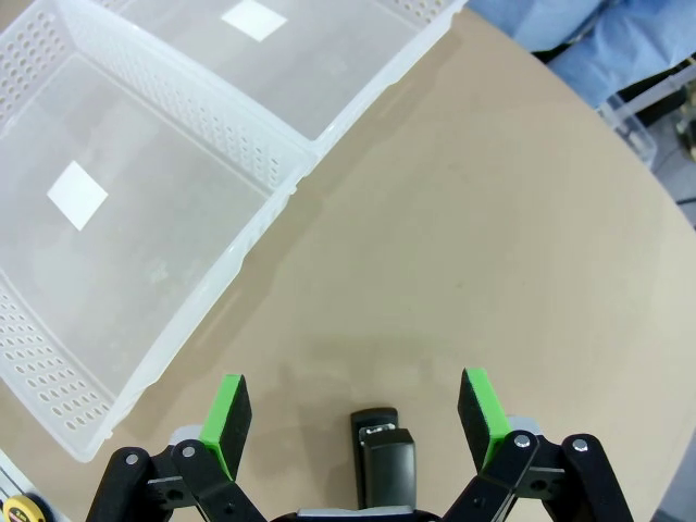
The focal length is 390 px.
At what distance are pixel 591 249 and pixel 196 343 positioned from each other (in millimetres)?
335

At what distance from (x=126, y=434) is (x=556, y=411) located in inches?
13.20

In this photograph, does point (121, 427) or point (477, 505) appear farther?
point (121, 427)

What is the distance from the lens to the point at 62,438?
159 mm

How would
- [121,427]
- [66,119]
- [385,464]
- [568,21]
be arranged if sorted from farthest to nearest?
[568,21]
[66,119]
[121,427]
[385,464]

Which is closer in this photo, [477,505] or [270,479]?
[477,505]

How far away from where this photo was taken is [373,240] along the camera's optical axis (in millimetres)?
280

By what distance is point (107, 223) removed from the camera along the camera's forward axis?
250 mm

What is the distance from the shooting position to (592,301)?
0.995 ft

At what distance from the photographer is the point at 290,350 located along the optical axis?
26.1 cm

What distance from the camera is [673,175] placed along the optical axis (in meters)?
1.352

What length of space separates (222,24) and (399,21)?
0.160 meters

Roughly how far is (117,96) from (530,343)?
39.0cm

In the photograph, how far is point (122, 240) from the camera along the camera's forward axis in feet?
0.821

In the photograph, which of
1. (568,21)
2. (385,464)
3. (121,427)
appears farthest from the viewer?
(568,21)

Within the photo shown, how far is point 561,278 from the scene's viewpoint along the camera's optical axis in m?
0.301

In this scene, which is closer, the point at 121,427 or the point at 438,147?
the point at 121,427

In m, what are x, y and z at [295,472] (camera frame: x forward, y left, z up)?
(0.248, 0.037, -0.142)

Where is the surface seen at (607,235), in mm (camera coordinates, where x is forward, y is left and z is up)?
(316, -245, 31)

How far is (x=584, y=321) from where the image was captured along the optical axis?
299mm

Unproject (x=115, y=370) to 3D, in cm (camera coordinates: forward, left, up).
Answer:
(23.7, 16.3, -7.1)

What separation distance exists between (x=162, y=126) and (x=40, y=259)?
5.55 inches

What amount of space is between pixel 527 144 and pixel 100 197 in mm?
356
